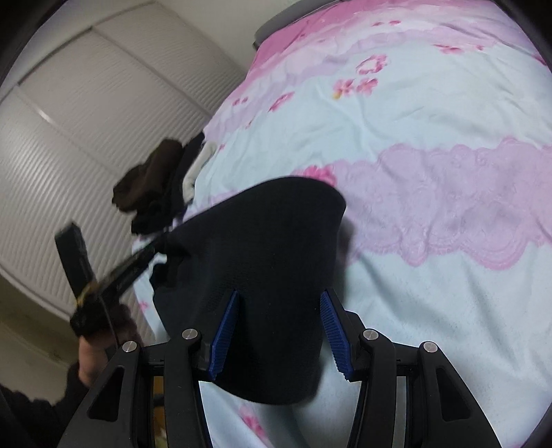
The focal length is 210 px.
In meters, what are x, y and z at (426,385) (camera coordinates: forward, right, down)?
(0.043, 0.047, 0.048)

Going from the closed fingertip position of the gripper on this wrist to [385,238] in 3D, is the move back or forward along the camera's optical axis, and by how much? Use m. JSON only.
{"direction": "forward", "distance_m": 0.036}

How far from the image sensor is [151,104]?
1.169 metres

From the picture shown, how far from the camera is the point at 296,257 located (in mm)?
127

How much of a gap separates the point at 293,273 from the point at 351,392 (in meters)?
0.090

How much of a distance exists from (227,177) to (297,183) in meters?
0.297

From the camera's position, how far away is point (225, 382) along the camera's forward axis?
0.332 feet

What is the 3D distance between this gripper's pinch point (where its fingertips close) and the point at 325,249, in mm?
41

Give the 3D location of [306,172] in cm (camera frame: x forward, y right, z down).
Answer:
(27.3, 3.6, -8.7)

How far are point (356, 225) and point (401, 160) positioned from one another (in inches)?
3.43

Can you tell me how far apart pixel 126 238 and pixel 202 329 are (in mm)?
1304

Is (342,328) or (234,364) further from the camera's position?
(234,364)

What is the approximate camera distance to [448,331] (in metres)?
0.095

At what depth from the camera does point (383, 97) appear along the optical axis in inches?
8.32

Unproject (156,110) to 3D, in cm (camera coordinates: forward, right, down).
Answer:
(120.7, -93.1, -96.0)

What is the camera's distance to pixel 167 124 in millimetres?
1289

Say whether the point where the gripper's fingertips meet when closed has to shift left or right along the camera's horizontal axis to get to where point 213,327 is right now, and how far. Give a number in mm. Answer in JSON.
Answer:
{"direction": "left", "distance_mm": 29}

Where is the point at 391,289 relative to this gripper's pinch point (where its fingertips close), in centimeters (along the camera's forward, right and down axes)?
(1.1, 8.3, 0.3)

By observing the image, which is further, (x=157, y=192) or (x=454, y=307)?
(x=157, y=192)

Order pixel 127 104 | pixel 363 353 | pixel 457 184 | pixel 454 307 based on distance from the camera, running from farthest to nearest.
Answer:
pixel 127 104, pixel 457 184, pixel 454 307, pixel 363 353

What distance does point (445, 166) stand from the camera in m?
0.146

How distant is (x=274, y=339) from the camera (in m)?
0.109

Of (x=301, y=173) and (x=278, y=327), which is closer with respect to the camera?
(x=278, y=327)

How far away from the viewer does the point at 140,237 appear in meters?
0.622

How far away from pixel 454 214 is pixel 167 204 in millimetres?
564

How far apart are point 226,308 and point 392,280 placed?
4.76 inches

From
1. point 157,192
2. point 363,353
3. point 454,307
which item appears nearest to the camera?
point 363,353
